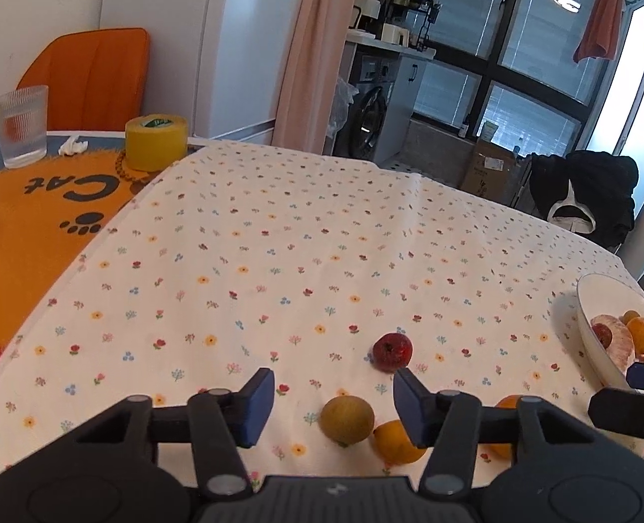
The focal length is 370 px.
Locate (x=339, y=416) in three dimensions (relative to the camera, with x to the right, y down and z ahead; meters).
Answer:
(0.008, 0.078, 0.176)

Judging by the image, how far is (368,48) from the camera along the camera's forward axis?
1466mm

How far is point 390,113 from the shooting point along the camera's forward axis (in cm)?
216.0

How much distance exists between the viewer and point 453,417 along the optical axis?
0.083 metres

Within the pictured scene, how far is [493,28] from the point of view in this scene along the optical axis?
2111mm

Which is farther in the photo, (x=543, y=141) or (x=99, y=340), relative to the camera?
(x=543, y=141)

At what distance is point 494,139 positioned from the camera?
8.187 ft

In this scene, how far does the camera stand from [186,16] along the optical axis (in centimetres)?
73.7

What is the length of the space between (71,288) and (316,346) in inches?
7.11

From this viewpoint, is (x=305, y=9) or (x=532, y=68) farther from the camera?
(x=532, y=68)

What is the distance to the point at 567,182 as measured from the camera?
1034 millimetres

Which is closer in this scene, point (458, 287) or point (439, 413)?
point (439, 413)

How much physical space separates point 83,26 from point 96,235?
3.476 feet

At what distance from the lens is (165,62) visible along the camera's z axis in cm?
81.5

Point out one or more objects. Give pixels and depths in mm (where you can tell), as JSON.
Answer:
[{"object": "orange chair", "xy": [89, 74], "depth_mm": 775}, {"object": "small orange", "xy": [397, 441]}, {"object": "yellow-green fruit", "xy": [347, 420], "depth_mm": 175}, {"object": "red fruit", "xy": [392, 351], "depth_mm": 222}, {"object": "plate", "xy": [589, 304]}, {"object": "orange cat mat", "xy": [40, 214], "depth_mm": 293}]

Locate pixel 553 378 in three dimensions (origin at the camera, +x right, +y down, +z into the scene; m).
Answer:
(0.186, 0.091, 0.245)

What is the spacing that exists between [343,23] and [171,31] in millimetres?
577

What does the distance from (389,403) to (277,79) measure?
3.566ft
